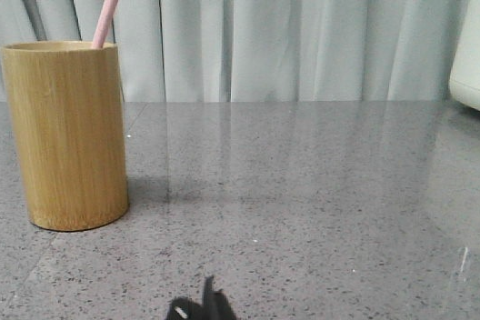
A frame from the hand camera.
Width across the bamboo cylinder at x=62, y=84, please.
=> approx. 7.6 centimeters
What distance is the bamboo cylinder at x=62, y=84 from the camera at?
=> approx. 29.6 centimeters
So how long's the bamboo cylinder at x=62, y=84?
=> approx. 15.0 centimeters
